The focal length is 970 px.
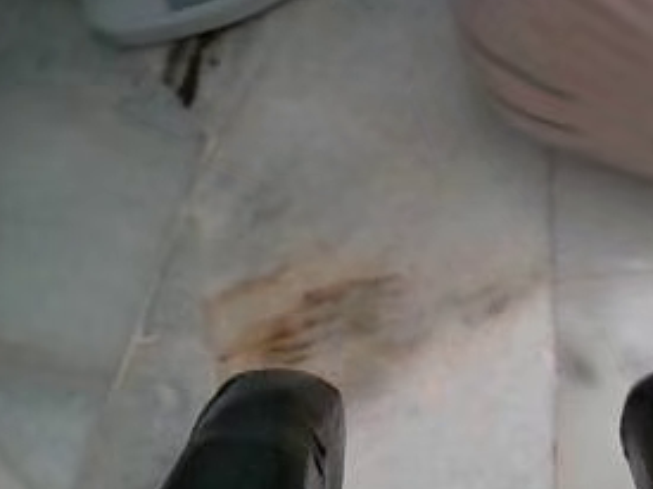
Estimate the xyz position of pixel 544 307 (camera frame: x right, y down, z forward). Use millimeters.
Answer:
(149, 43, 647)

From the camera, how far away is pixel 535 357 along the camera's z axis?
2.104 feet

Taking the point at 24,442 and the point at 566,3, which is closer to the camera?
the point at 566,3

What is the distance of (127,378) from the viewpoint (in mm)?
741

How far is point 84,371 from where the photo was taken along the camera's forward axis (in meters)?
0.757

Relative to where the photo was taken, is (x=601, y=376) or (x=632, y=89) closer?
(x=632, y=89)

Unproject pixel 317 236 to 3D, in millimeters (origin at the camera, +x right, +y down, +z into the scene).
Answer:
(-6, -5, 713)

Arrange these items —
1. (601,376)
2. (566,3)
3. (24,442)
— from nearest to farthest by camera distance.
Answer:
(566,3)
(601,376)
(24,442)

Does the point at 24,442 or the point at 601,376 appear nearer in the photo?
the point at 601,376

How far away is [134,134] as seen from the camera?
2.609 ft

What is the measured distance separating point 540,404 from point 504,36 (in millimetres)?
264

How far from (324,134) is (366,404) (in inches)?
8.03

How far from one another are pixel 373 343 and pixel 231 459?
0.609 meters

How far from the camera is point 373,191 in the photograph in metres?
0.705

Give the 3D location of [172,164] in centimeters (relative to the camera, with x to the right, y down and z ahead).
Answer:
(-11.8, -6.0, 77.4)

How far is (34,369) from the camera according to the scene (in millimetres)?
774

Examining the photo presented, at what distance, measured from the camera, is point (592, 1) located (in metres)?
0.412

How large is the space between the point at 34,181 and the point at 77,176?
4.2 centimetres

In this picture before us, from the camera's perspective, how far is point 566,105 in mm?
505

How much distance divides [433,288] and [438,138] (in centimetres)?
10.9

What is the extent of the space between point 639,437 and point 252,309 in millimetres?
626

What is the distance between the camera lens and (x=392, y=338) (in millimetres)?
675

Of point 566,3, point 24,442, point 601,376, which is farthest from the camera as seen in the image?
point 24,442
